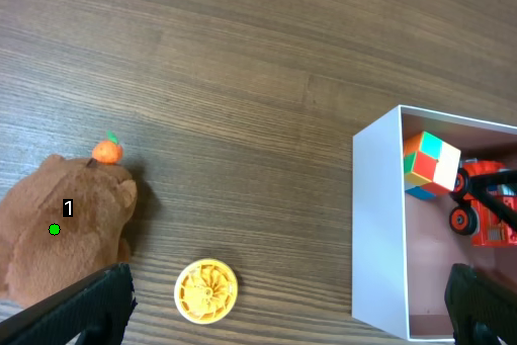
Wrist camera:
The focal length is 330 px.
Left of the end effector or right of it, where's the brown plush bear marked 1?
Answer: Left
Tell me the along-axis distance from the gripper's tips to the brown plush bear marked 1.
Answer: 9.2 centimetres
